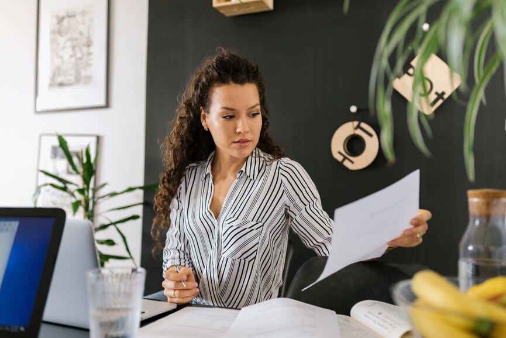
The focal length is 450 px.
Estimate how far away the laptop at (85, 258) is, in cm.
92.4
